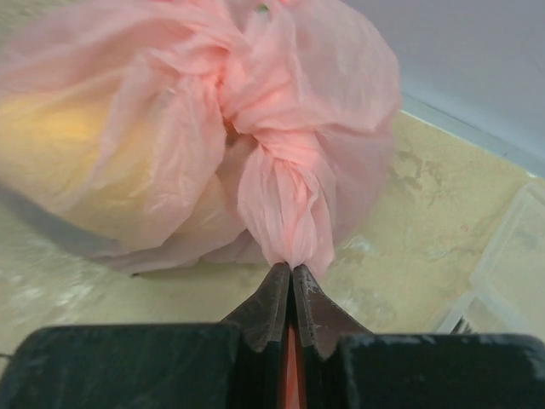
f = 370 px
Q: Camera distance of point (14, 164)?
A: 6.7 inches
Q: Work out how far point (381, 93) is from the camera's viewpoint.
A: 6.4 inches
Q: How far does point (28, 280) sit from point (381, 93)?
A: 10.1 inches
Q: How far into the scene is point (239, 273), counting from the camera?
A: 11.0 inches
